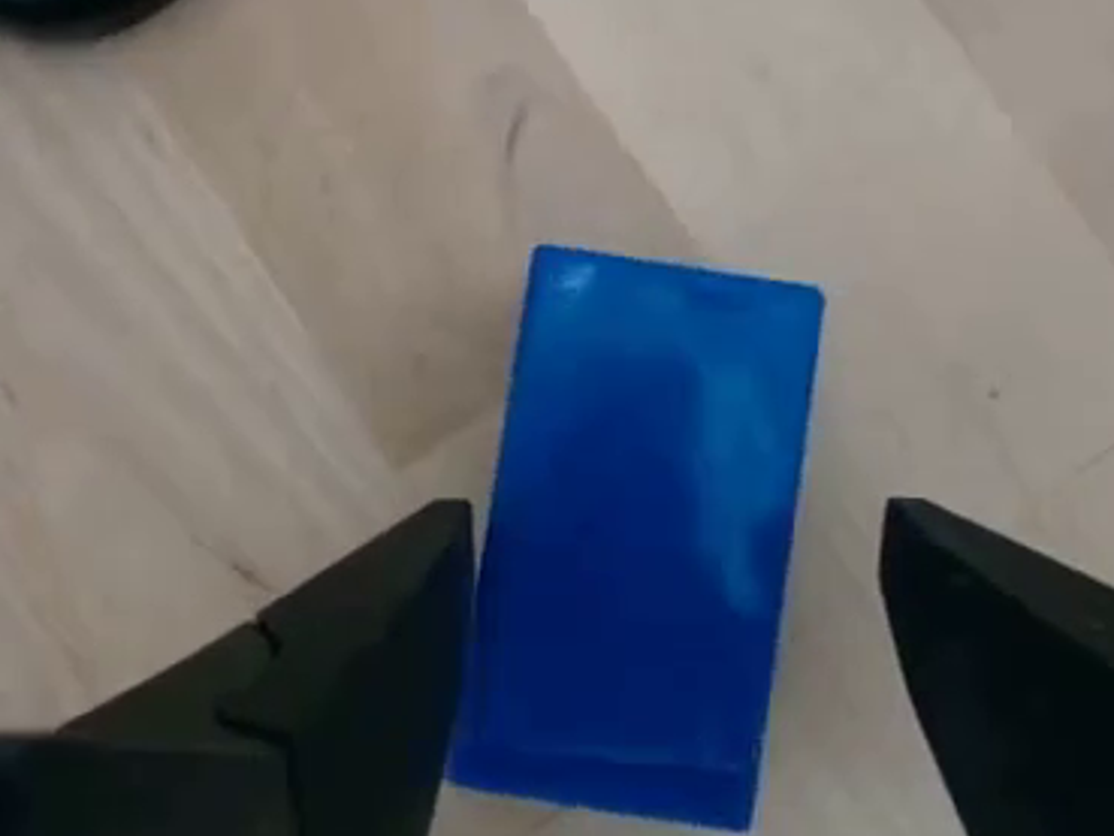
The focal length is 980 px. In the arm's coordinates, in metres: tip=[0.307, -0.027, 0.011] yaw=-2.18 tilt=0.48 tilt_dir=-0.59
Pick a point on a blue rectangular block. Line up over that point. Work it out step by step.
Blue rectangular block: pixel (638, 532)
Going straight down, the gripper lands at: (673, 540)
Offset right in the image: about -0.005 m
Offset up in the image: about 0.002 m
Image right, in the arm's axes = (cos(yaw), sin(yaw)) = (cos(-2.18), sin(-2.18)) = (-0.572, -0.820)
Image up, in the arm's axes = (-sin(yaw), cos(yaw)) = (0.820, -0.572)
Move = offset right * image right + offset up * image up = -0.005 * (-0.572, -0.820) + 0.002 * (0.820, -0.572) = (0.004, 0.003) m
New position = tip + move = (0.307, -0.027) + (0.004, 0.003) = (0.311, -0.024) m
Length of the move = sqrt(0.004^2 + 0.003^2) = 0.005 m
Already lined up (within 0.02 m)? 0.005 < 0.02, so yes
